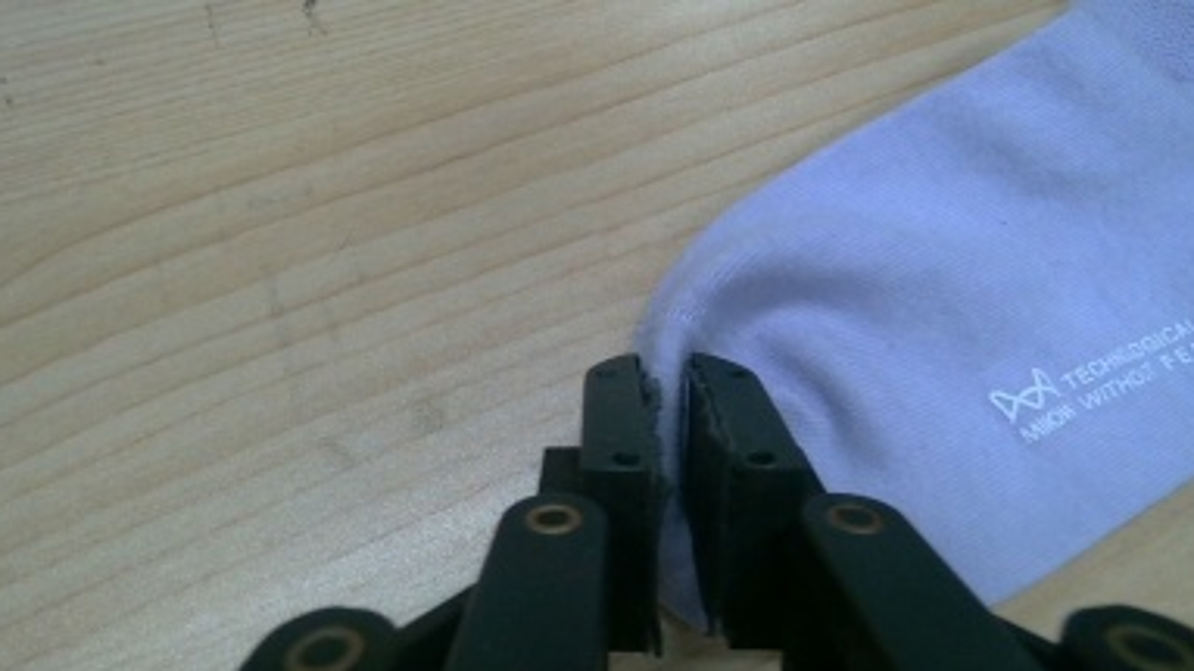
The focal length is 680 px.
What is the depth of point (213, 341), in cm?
12.1
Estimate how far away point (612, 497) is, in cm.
7.5
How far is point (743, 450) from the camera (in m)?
0.076
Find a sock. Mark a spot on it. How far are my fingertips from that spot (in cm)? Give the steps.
Where the fingertips would meet: at (653, 419), depth ~ 11.4 cm
Sock: at (974, 288), depth ~ 10.3 cm
Ahead = object depth - fingertip depth = 10.3 - 11.4 = -1.1 cm
Right of the fingertips ~ 4.8 cm
Down from the fingertips ~ -2.1 cm
Straight-line distance = sqrt(ahead**2 + right**2 + down**2) = sqrt((-1.1)**2 + 4.8**2 + (-2.1)**2) = 5.4 cm
